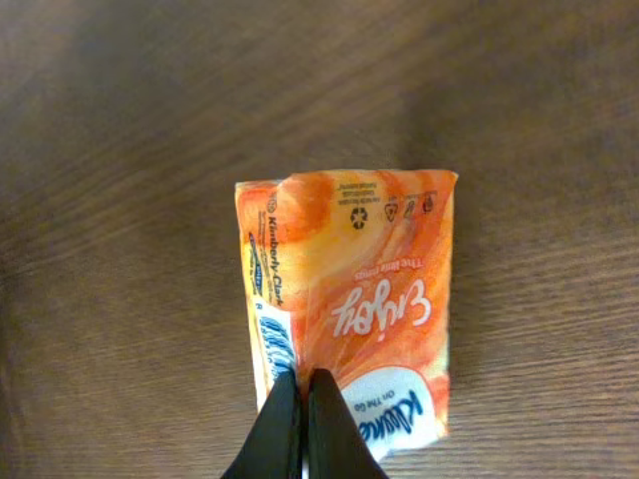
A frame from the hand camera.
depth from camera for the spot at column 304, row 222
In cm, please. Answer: The depth of the spot at column 304, row 222 is 8.4 centimeters.
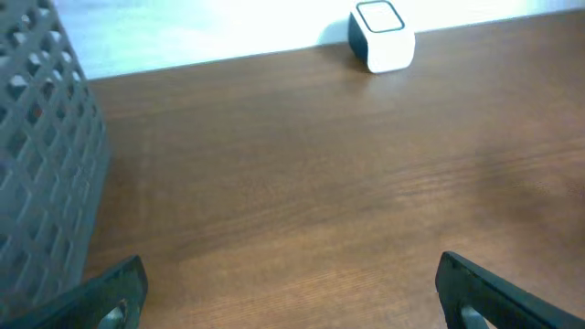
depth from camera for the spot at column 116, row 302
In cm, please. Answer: The depth of the spot at column 116, row 302 is 8.0 centimeters.
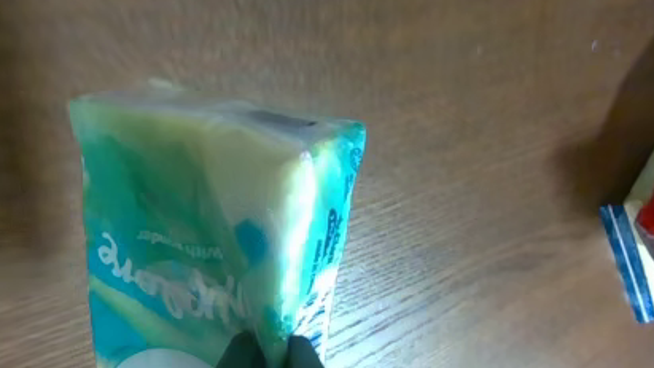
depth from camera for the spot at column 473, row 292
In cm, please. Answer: The depth of the spot at column 473, row 292 is 27.2 centimeters.
